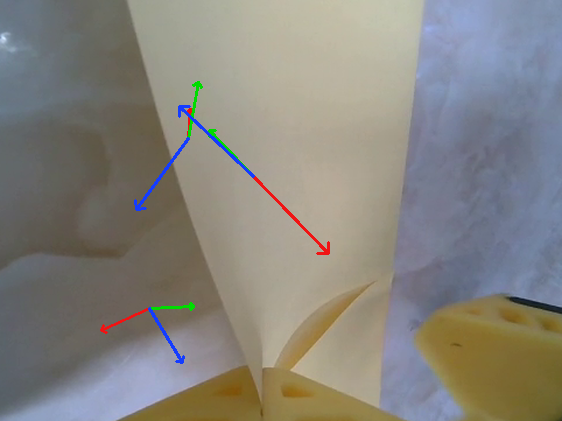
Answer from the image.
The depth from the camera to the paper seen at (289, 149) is 10.7 cm.
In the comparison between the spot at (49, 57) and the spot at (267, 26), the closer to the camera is the spot at (49, 57).
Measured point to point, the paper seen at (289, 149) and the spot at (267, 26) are 2.8 cm apart.
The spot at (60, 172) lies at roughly 7.3 cm from the camera.
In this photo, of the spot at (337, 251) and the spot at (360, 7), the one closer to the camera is the spot at (360, 7).
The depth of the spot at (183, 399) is 7.5 cm.
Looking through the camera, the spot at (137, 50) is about 7.5 cm away.
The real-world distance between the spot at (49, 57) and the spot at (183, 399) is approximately 5.8 cm.
